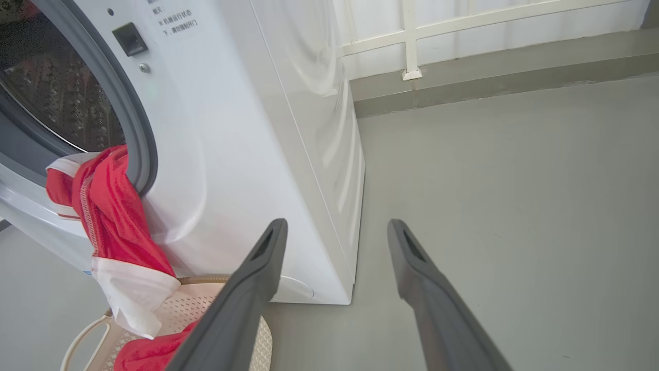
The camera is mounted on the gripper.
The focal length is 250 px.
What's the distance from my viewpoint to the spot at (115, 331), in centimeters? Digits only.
41.4
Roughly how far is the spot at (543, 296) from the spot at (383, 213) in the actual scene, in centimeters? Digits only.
31.0
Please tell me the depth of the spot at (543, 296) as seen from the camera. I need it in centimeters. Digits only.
37.4
